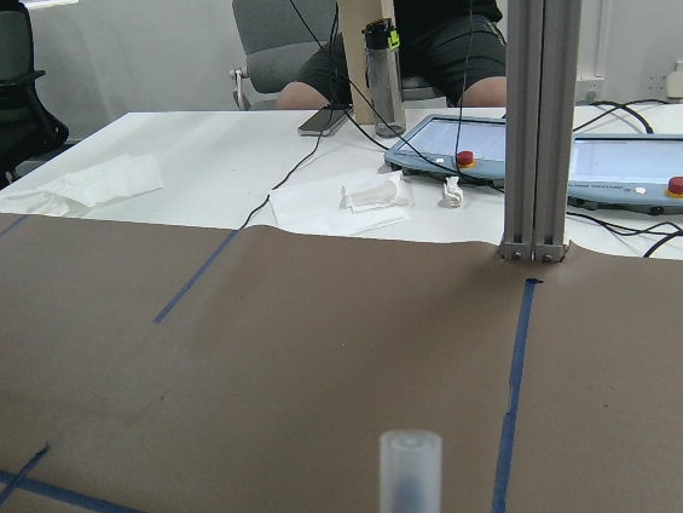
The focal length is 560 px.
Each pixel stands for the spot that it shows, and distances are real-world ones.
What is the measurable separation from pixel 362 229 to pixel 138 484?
0.556 meters

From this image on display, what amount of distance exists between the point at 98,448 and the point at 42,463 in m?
0.049

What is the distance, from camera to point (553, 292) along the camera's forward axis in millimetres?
576

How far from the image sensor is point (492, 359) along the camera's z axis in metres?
0.516

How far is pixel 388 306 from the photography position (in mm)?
602

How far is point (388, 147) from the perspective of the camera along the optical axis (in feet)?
3.851

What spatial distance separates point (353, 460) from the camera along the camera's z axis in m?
0.453

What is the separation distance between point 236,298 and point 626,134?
763mm

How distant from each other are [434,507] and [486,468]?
314mm

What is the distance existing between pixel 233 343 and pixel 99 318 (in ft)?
0.618

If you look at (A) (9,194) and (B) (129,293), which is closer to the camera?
(B) (129,293)

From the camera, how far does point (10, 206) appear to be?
118.4cm

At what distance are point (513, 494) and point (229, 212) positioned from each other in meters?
0.777

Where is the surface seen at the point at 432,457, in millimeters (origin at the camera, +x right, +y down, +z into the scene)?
(23, 51, 139)

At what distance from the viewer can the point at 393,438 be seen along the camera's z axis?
0.144m

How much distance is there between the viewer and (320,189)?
3.502ft

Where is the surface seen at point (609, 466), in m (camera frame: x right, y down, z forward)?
(0.201, 0.157, 0.411)

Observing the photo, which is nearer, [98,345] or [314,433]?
[314,433]

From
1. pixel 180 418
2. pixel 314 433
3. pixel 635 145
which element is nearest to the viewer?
pixel 314 433

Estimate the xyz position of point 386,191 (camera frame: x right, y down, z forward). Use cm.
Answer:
(8.1, -11.7, 100.9)

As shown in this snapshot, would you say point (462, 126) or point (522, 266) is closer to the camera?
point (522, 266)

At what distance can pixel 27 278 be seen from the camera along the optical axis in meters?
0.774

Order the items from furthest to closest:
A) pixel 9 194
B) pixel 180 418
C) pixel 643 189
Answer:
pixel 9 194
pixel 643 189
pixel 180 418
